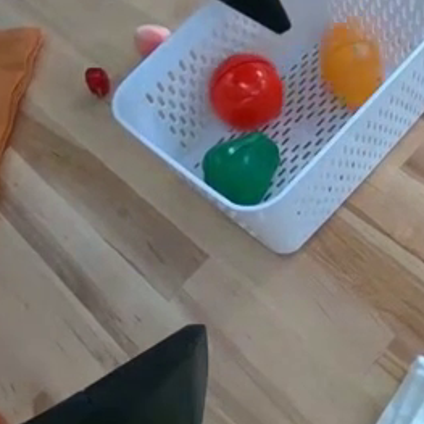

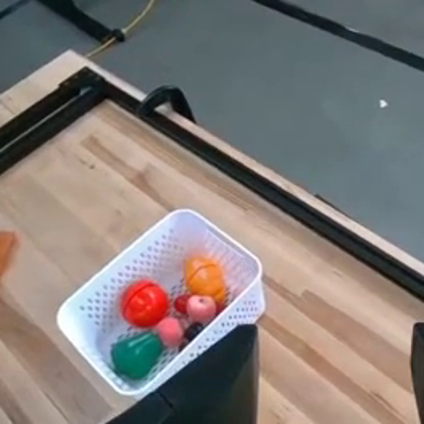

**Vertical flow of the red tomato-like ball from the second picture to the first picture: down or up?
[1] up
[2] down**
[1]

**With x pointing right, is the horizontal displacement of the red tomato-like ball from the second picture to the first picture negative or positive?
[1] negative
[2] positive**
[2]

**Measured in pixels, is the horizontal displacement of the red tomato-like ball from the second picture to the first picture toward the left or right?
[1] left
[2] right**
[2]

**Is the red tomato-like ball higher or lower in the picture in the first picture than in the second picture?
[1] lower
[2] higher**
[2]

